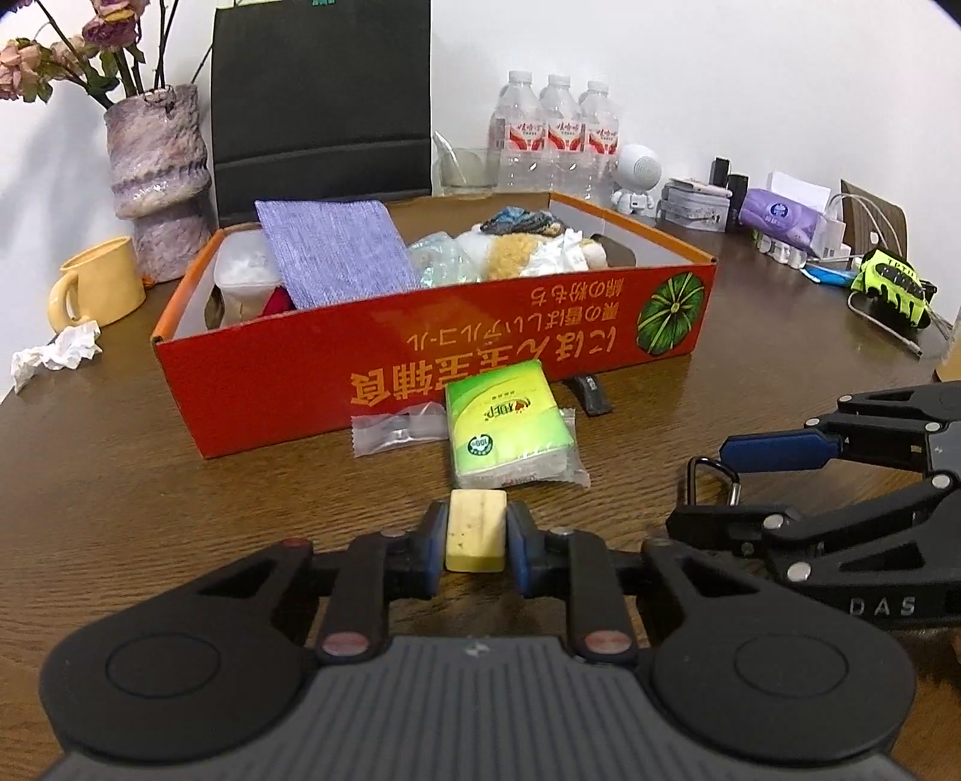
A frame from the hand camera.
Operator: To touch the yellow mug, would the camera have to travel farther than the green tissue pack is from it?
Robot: yes
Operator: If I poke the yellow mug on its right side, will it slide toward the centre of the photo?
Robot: no
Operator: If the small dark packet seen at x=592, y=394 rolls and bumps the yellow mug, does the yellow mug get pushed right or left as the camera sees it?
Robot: left
